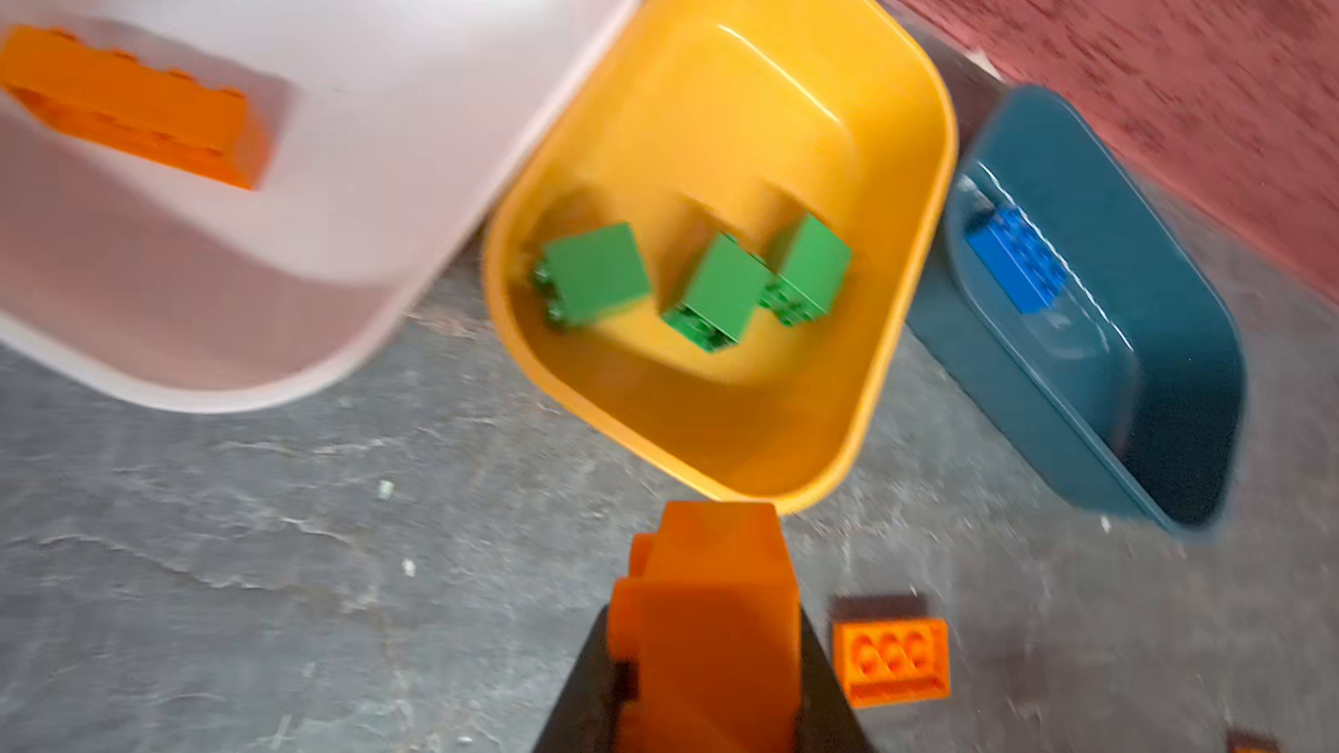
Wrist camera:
Taking the orange lego at (108,100) as the fixed target, in which direction, right or left, must the chunky green lego at (589,275) travel within the frame?
(a) left
(b) right
Answer:
a
If the robot picked up the orange lego at (108,100), would it need to carry it left or right to reach the yellow tub at (762,104)?
(a) right
(b) left
Answer:
a
Hey, the place where the chunky green lego at (589,275) is: how would the green brick at (807,254) have to move to get there, in the camera's left/right, up/down and forward/back?
(a) right: 9.8 cm, down: 1.2 cm and back: 4.7 cm
(b) left: 9.8 cm, down: 1.2 cm and back: 4.7 cm
Answer:
b
